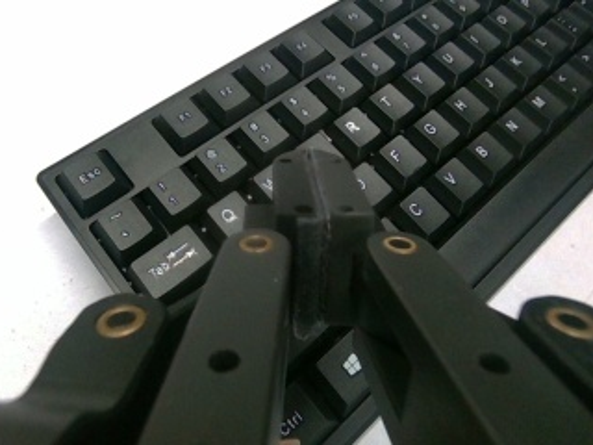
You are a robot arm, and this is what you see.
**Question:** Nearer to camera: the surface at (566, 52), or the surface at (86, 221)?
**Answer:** The surface at (86, 221)

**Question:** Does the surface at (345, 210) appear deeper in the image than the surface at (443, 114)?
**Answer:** No

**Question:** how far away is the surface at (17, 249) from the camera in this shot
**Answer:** Roughly 13.6 cm

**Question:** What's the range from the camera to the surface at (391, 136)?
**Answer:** Roughly 15.3 cm

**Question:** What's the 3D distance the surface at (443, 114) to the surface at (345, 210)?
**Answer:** Roughly 9.4 cm

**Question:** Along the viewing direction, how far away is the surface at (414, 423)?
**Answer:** Roughly 6.4 cm

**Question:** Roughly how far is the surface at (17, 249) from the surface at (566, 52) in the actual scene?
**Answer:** Roughly 23.5 cm

